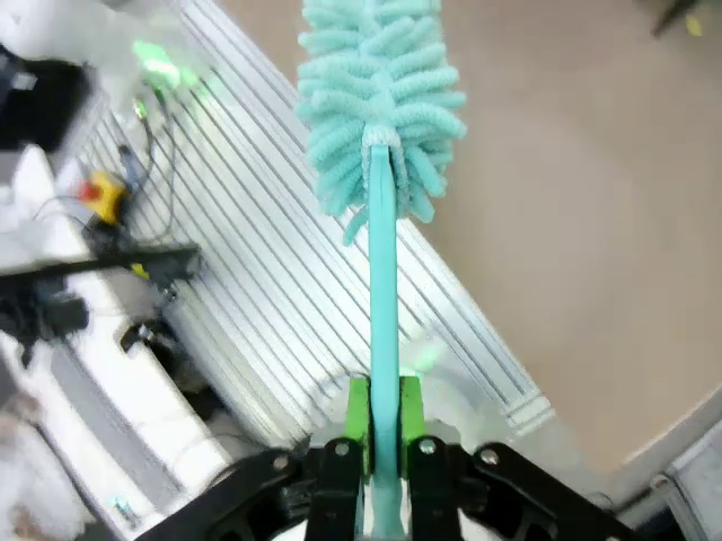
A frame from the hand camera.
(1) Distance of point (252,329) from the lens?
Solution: 27 in.
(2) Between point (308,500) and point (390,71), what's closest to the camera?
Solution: Point (308,500).
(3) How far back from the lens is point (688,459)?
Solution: 44 in.
